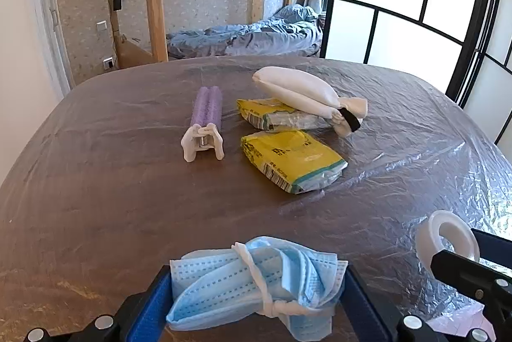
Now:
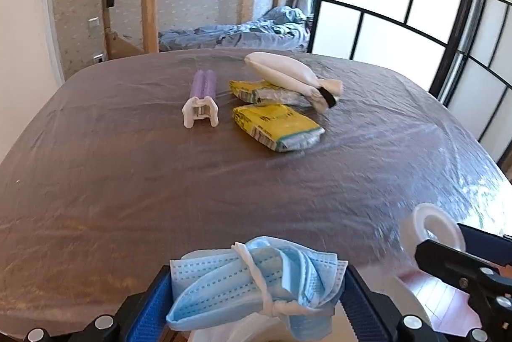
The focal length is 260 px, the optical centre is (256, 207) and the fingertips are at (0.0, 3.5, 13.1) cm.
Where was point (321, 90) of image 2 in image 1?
[343, 112]
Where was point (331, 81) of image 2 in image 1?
[354, 100]
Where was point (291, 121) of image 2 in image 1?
[309, 154]
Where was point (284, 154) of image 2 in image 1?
[302, 197]
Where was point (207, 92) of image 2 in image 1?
[211, 116]
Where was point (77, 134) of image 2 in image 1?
[71, 166]
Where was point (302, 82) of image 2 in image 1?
[321, 103]
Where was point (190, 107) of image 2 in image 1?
[191, 138]
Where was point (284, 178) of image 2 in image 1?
[302, 229]
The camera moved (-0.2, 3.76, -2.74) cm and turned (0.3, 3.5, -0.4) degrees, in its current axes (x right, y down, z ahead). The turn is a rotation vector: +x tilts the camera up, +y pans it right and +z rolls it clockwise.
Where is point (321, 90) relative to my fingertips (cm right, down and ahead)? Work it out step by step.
Same point in image 1: (343, 112)
Lens distortion: too large to triangulate
Estimated depth ≈ 24.2 cm
Right of the camera ≈ 6.7 cm
Down from the camera ≈ -12.0 cm
From the fingertips = (right, down, depth) − fingertips = (6.7, -12.0, 24.2) − (0.0, 3.5, 13.1) = (6.7, -15.5, 11.1) cm
Would the fingertips close on that exact spot? no
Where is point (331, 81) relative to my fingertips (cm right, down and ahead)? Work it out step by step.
Same point in image 1: (354, 100)
Lens distortion: too large to triangulate
Estimated depth ≈ 24.2 cm
Right of the camera ≈ 7.9 cm
Down from the camera ≈ -13.2 cm
From the fingertips = (right, down, depth) − fingertips = (7.9, -13.2, 24.2) − (0.0, 3.5, 13.1) = (7.9, -16.7, 11.1) cm
Would the fingertips close on that exact spot? no
